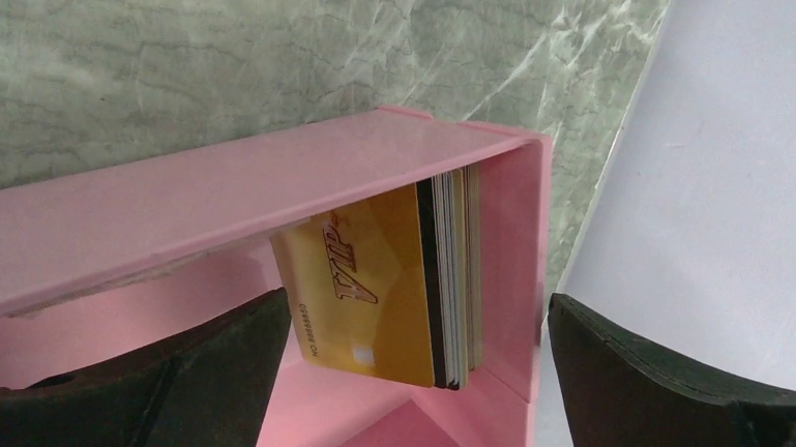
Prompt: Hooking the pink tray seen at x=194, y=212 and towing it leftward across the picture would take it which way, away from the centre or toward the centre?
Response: away from the centre

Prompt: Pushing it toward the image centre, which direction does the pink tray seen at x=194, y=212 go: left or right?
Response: right

